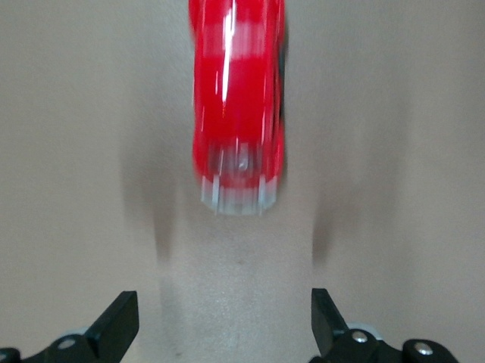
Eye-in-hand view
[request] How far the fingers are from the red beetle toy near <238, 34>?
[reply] 132mm.
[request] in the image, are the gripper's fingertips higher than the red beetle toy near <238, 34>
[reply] No.
